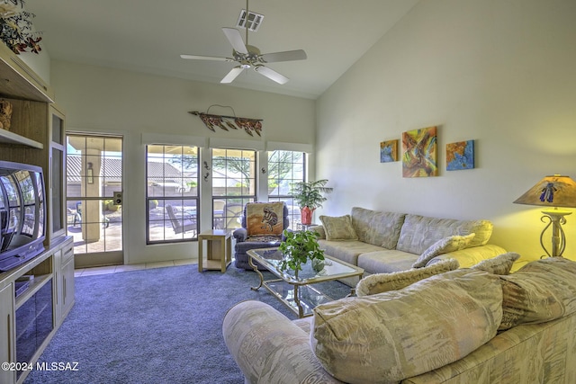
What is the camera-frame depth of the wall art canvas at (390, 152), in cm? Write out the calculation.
Edge pixels: (388, 140), (388, 162)
Real span parallel to the image plane ≈ 32.8 cm
Span in the image = 162 − 140 = 22 px
Focal length ≈ 290 px
Depth = focal length × real span / span in the image = 290 × 32.8 / 22 = 432.4 cm
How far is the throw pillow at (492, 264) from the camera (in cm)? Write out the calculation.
Edge pixels: (474, 269), (519, 254)
Real span parallel to the image plane ≈ 22.3 cm
Span in the image = √((519 − 474)² + (269 − 254)²) = 47 px
Depth = focal length × real span / span in the image = 290 × 22.3 / 47 = 137.6 cm
